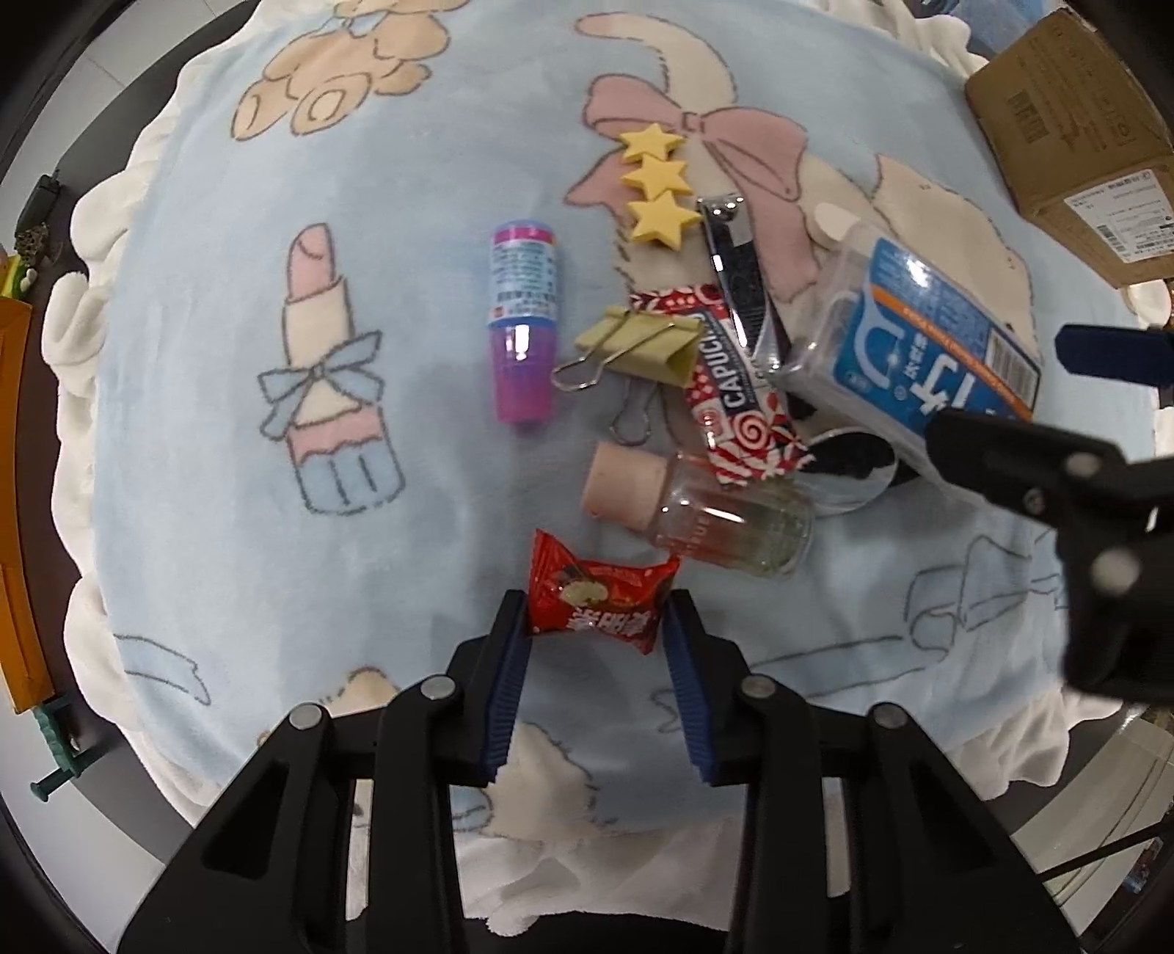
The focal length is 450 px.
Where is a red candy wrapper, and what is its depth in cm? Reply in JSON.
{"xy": [599, 599], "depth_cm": 10.3}
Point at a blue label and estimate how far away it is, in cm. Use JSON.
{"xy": [932, 346], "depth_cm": 8.3}
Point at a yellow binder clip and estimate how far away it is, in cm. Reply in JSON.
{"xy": [639, 349], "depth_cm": 10.0}
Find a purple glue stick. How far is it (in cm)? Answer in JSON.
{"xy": [522, 323], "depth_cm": 10.4}
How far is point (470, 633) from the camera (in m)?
0.115
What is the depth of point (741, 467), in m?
0.101
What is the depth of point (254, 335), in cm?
10.3
